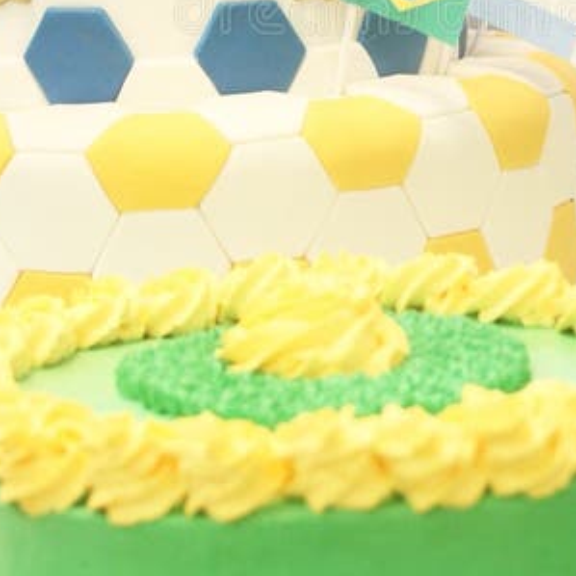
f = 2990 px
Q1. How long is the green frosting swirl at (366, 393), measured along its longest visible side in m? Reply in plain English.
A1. Measured along its longest side, the green frosting swirl at (366, 393) is about 0.120 m.

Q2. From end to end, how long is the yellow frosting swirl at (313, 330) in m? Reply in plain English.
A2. Physically, the yellow frosting swirl at (313, 330) is about 0.052 m in length.

